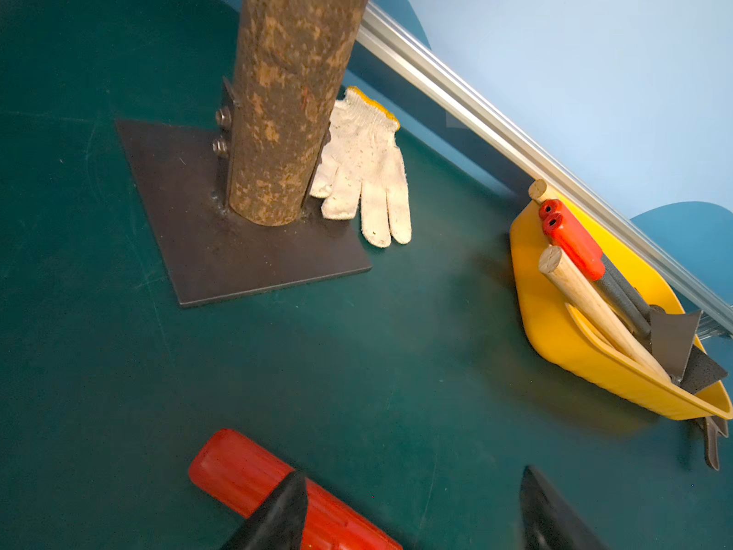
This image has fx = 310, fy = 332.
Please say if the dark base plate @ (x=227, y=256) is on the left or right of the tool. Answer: Left.
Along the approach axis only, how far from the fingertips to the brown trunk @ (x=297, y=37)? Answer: About 11.3 centimetres.
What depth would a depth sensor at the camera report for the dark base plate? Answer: About 20.3 centimetres.
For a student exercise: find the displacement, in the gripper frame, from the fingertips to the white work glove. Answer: Left: 5.2 centimetres, up: 5.3 centimetres, forward: 27.5 centimetres.
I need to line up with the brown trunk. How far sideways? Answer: Left: 5.2 centimetres.
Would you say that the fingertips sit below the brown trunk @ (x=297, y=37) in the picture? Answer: Yes.
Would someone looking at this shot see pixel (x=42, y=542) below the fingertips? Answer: Yes.
